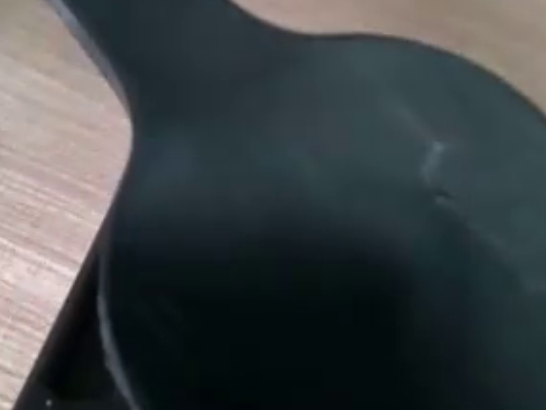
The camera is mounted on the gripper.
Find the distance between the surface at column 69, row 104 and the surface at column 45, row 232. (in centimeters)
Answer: 5.7 cm.
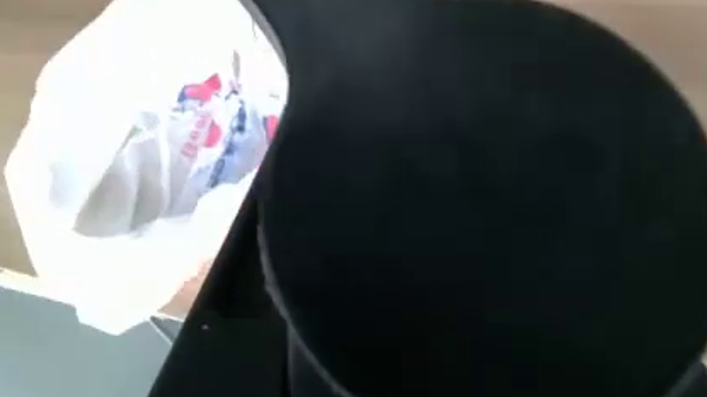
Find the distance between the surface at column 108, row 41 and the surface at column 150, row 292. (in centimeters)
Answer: 26.0 cm.
